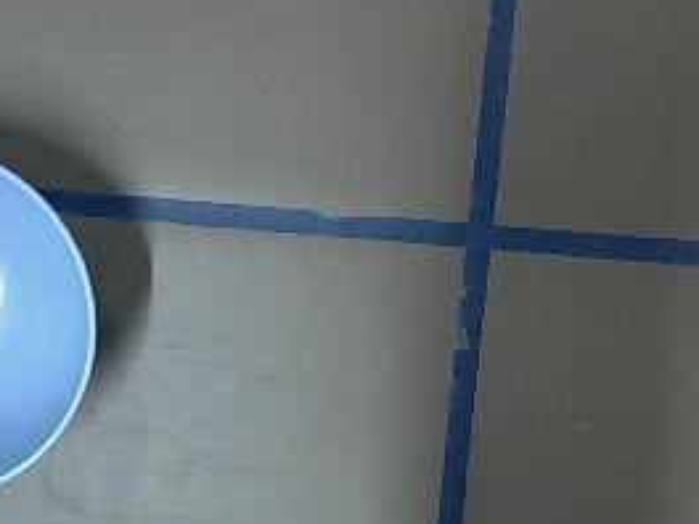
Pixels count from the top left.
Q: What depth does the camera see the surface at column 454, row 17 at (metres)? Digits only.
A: 0.489
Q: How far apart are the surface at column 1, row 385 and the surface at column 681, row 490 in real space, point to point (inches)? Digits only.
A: 11.0
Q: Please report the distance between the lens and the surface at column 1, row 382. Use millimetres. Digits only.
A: 493
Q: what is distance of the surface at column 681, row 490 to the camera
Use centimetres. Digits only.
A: 51.0
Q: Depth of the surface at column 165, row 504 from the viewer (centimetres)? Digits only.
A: 50.8
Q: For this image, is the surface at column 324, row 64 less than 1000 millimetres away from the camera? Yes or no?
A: Yes.
